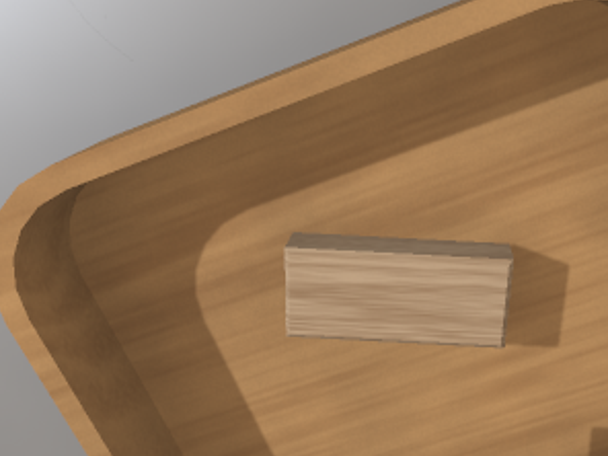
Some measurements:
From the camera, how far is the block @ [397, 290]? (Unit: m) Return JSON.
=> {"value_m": 0.206}
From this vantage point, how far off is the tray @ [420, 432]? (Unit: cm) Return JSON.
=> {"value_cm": 23.6}
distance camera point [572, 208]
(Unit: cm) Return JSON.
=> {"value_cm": 20.8}
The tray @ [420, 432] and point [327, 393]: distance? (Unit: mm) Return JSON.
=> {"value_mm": 32}
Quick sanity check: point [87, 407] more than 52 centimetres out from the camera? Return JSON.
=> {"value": false}
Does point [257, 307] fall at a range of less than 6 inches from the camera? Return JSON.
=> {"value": false}
